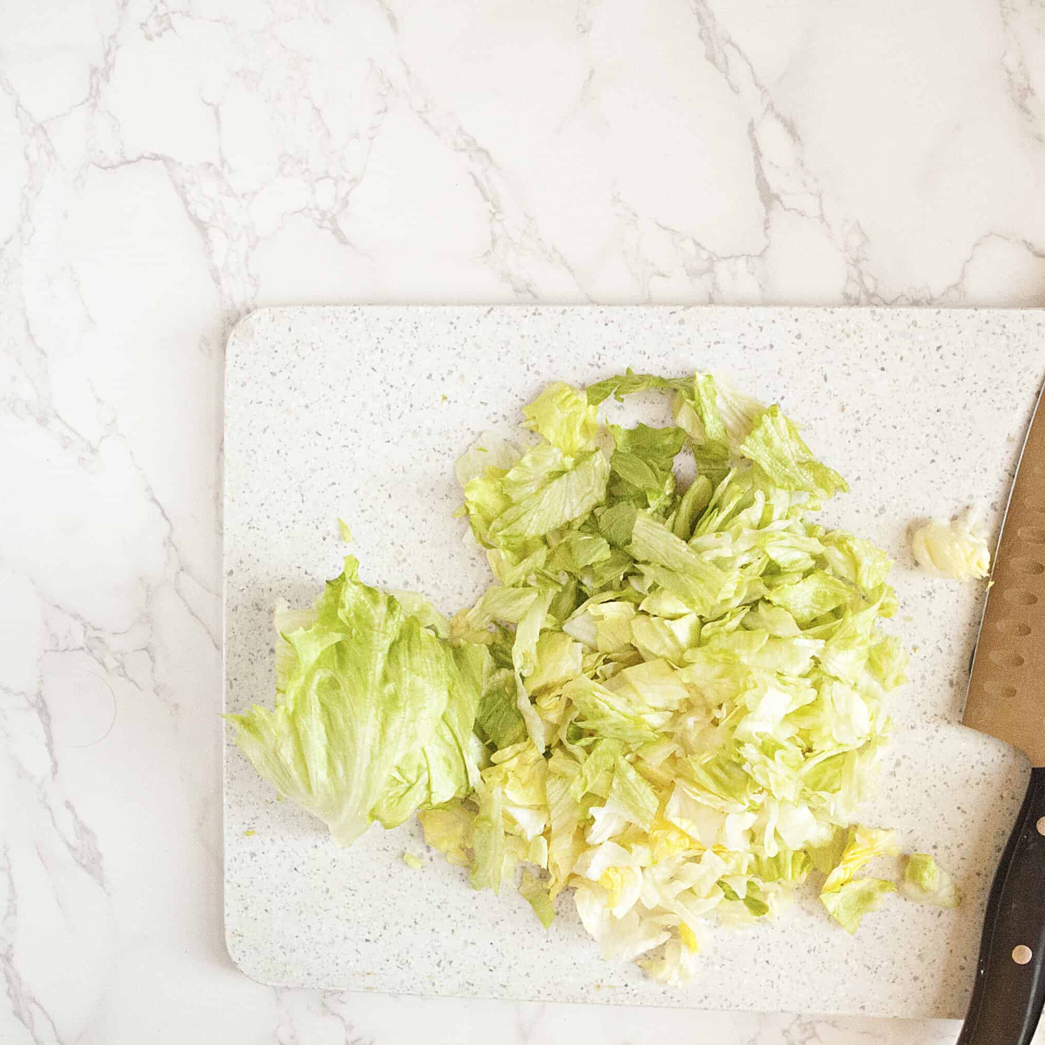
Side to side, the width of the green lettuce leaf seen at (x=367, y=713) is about 8.2 centimeters.
